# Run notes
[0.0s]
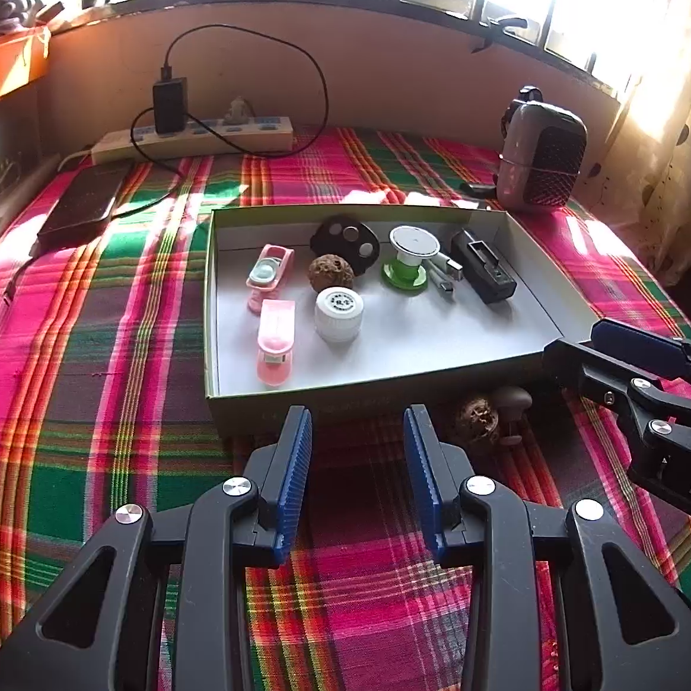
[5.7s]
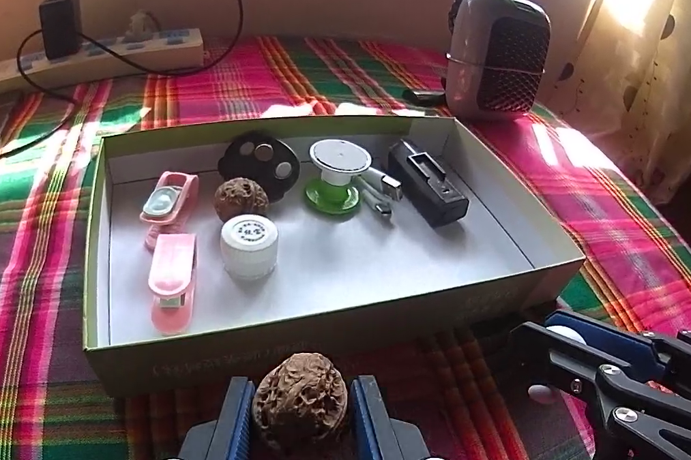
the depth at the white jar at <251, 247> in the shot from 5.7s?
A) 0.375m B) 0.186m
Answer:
B) 0.186m
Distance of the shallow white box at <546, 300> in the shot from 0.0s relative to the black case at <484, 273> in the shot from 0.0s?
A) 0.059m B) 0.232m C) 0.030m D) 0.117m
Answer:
A) 0.059m
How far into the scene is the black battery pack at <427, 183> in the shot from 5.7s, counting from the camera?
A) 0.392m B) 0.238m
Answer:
B) 0.238m
